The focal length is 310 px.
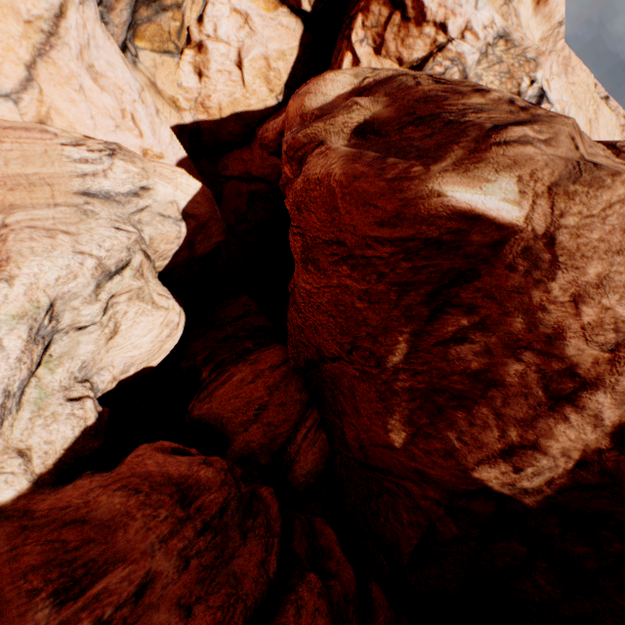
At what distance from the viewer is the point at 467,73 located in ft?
67.5

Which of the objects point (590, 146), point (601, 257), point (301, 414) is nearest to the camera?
point (601, 257)

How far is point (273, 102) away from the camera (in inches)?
938

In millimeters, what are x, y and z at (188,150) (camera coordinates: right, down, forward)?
(-8876, -11612, 22453)

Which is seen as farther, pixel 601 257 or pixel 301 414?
pixel 301 414

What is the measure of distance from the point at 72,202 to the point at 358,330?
305 inches

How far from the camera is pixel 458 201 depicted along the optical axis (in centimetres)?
613

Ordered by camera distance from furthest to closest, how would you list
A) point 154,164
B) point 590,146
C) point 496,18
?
point 496,18 → point 154,164 → point 590,146

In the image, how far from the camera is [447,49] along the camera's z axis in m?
19.8

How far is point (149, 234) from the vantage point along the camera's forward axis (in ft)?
31.9

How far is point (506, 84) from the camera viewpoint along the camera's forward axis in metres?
20.7

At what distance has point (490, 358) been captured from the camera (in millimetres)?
6523

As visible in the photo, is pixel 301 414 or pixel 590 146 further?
pixel 301 414

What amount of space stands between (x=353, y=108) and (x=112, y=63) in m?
9.60

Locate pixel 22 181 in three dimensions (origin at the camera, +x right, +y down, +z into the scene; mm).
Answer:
(-6721, -3049, 7254)

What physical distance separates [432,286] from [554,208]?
257 cm

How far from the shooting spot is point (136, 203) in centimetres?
905

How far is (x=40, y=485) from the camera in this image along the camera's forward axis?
565 cm

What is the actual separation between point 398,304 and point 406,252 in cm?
119

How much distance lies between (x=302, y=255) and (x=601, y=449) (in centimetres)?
840

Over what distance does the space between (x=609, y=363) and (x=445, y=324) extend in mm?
2834

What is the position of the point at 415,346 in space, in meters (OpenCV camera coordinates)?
(2.40, 0.78, 7.28)

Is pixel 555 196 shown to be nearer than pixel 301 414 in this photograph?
Yes
